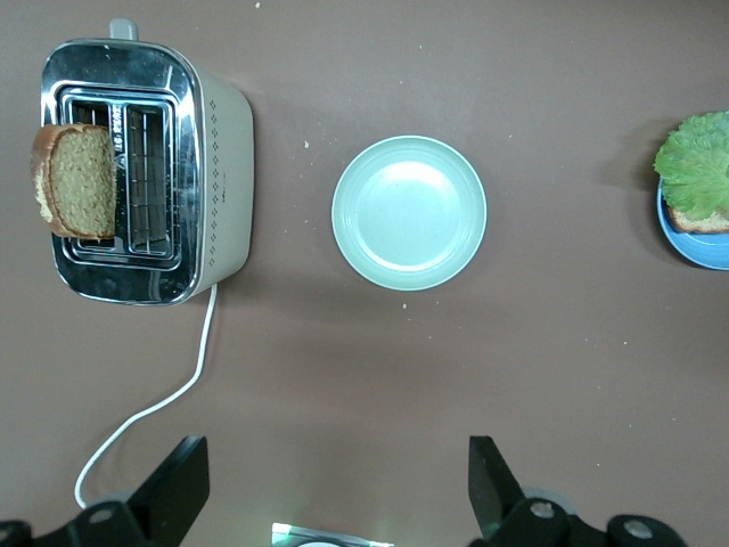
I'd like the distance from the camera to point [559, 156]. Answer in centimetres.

approx. 56.8 centimetres

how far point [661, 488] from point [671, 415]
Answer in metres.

approx. 0.120 metres

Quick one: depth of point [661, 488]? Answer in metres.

approx. 0.659 metres

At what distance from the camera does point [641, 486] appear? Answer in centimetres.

approx. 66.0 centimetres

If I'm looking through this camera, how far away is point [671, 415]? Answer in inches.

approx. 24.9 inches

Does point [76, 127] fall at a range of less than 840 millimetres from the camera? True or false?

true

